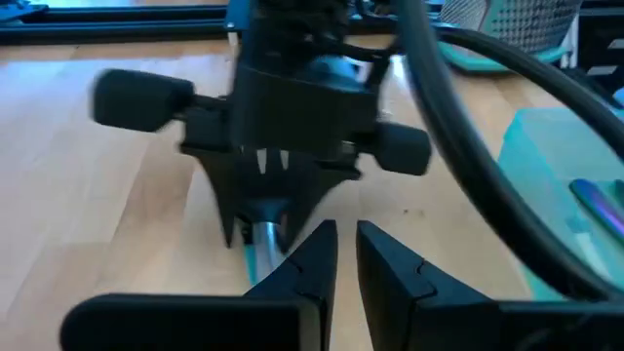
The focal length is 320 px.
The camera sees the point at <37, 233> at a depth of 23 centimetres.
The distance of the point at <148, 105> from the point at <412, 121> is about 25 centimetres.
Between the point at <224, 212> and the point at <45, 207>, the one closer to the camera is the point at <224, 212>.
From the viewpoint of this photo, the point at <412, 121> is 33 centimetres away.
